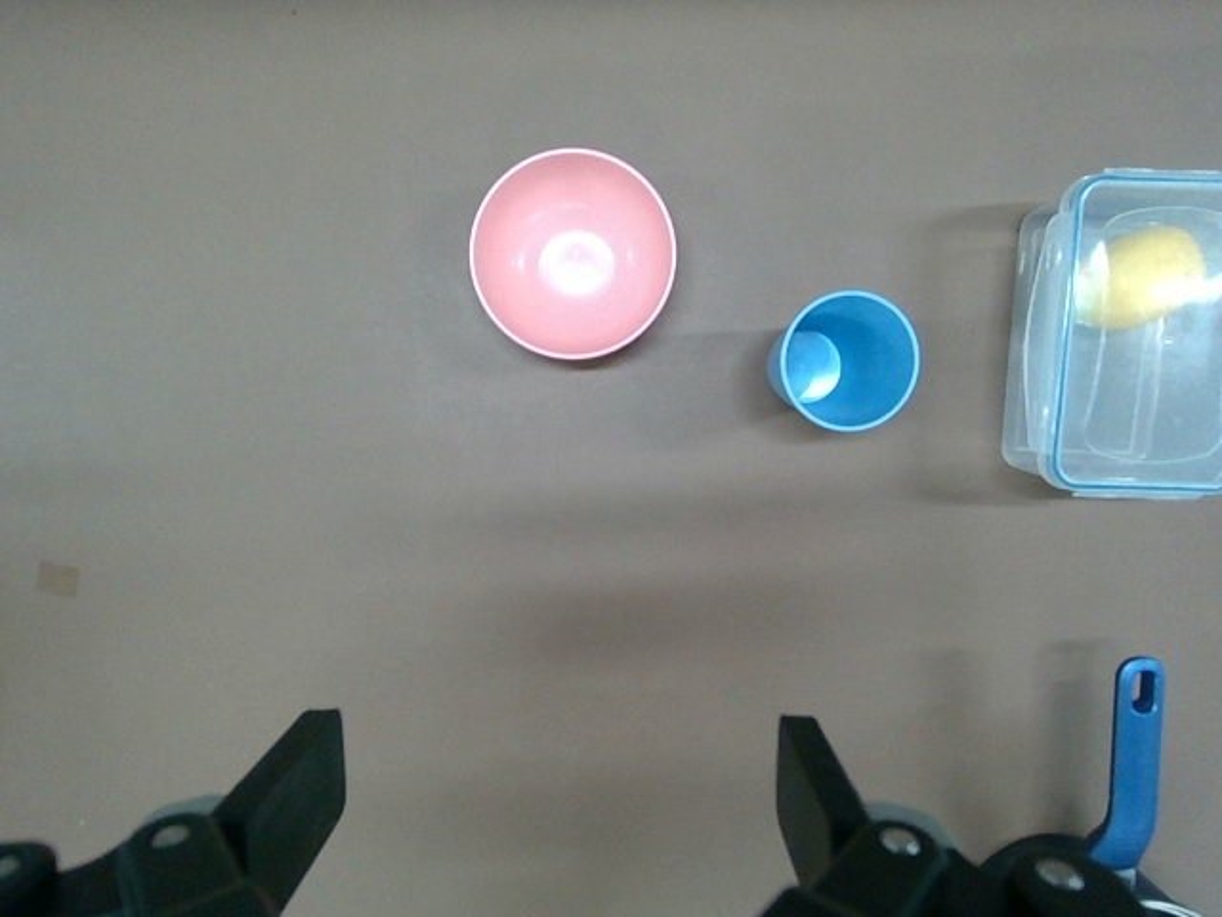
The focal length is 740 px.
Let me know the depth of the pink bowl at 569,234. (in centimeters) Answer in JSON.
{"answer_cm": 51.8}
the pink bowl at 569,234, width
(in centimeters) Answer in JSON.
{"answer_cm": 13.4}
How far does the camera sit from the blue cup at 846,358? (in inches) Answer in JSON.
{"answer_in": 20.7}
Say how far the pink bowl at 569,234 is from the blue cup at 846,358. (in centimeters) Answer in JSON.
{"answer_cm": 21.5}
